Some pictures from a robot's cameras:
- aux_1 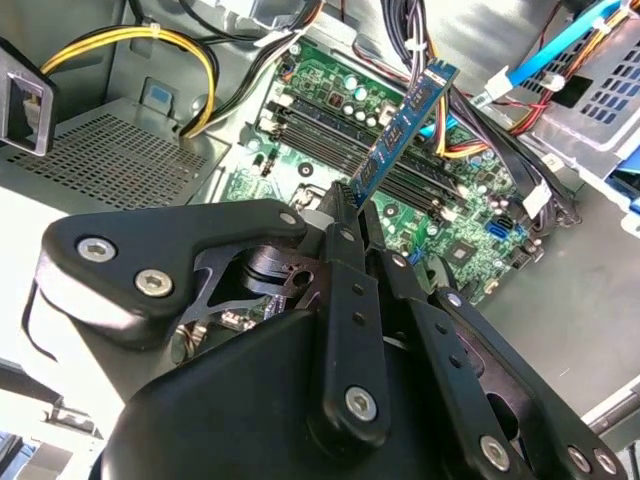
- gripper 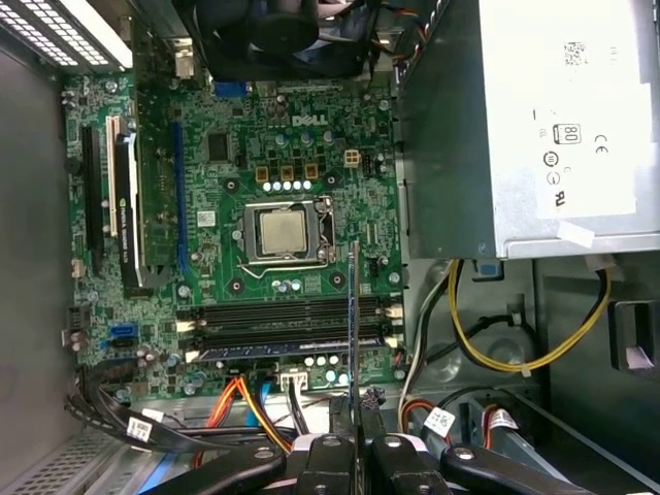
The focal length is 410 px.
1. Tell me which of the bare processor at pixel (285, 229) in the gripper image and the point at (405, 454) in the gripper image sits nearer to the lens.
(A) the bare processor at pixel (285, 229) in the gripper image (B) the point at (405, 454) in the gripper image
(B)
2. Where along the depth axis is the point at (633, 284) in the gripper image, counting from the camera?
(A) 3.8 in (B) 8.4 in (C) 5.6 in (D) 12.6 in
(B)
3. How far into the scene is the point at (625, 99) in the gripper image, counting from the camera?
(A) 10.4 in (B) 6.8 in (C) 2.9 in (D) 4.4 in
(B)
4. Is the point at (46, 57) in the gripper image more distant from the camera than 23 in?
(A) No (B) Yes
(A)
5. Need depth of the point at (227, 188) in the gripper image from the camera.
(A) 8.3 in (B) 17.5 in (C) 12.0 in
(C)
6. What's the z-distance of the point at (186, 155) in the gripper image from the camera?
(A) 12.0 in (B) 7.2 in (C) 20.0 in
(A)
